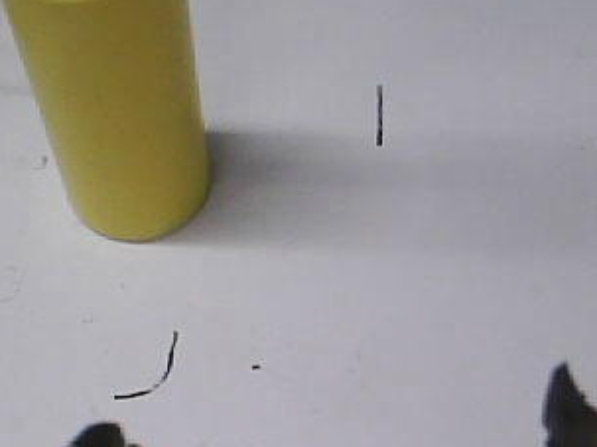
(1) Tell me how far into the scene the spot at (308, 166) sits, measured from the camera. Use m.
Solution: Approx. 0.445 metres.
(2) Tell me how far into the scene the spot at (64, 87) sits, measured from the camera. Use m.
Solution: Approx. 0.341 metres.
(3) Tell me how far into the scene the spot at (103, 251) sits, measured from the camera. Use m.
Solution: Approx. 0.418 metres.
